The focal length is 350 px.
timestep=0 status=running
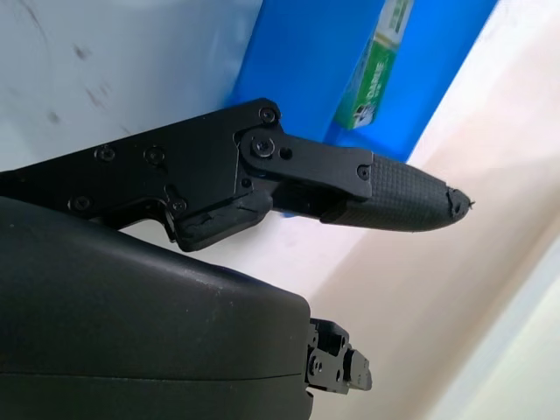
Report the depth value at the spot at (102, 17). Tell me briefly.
Approximately 13.6 cm.
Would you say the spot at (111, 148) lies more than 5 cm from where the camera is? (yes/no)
yes
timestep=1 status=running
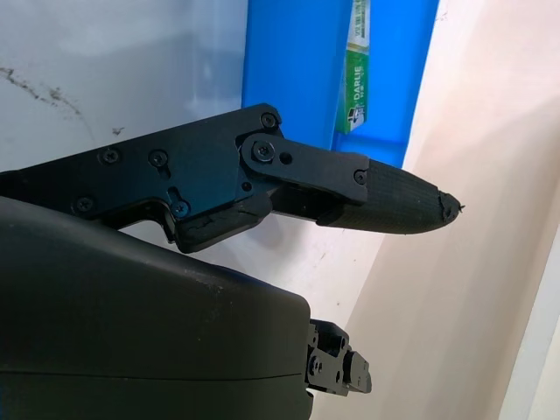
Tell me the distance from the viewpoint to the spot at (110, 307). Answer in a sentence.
I'd say 5.4 cm.
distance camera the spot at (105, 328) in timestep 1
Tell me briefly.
Estimated at 5.3 cm.
